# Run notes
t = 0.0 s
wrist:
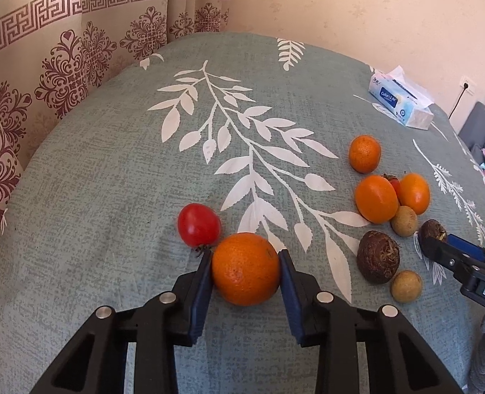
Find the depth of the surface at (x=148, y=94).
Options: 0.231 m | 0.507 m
0.231 m
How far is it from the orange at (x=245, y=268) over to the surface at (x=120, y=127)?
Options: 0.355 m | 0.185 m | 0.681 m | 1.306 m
0.185 m
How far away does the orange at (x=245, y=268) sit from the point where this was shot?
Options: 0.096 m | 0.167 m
0.096 m
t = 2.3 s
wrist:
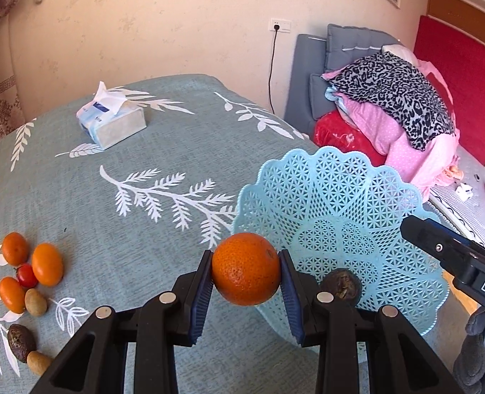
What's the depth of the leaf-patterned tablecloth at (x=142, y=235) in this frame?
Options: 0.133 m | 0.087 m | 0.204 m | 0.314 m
0.204 m
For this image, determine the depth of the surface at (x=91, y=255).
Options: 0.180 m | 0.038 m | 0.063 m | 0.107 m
0.180 m
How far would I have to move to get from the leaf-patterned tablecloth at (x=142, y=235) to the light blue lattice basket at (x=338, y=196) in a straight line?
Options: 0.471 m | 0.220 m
0.220 m
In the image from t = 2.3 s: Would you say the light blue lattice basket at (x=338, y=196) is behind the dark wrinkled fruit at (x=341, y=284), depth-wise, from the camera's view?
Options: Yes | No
Yes
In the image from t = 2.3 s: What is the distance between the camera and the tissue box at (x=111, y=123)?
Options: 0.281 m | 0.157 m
0.281 m
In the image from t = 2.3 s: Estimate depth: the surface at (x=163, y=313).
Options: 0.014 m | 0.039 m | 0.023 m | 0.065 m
0.065 m
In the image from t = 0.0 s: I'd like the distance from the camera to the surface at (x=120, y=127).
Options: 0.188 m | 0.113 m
0.188 m
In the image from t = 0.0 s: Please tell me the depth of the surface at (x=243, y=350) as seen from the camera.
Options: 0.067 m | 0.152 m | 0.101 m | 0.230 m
0.101 m
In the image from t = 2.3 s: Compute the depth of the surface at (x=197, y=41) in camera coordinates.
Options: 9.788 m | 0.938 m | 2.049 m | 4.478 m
0.938 m
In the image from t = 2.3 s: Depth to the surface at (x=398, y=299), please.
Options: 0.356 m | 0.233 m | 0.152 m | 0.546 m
0.152 m
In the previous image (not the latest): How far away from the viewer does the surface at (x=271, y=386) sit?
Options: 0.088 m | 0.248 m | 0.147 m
0.088 m
